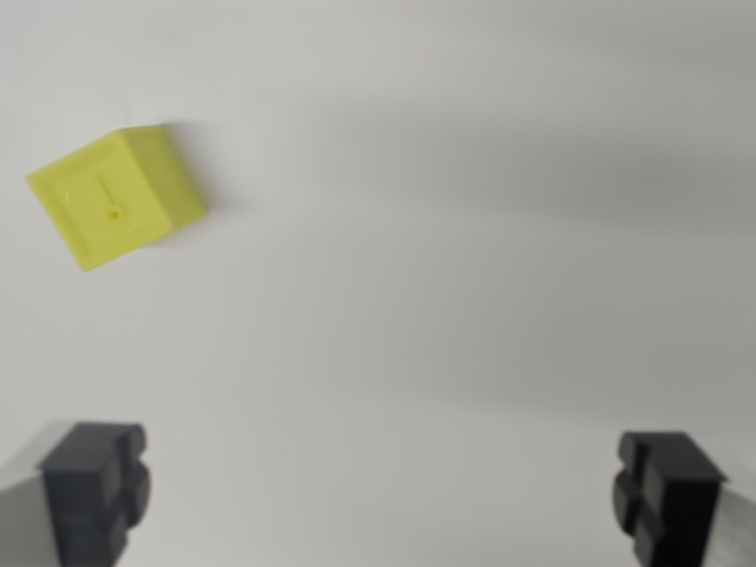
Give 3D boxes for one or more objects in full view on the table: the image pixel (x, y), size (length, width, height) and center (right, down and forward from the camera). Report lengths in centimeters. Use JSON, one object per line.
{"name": "yellow cube", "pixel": [125, 190], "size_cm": [5.8, 5.3, 5.2], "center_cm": [-13.3, -4.7, 32.1]}

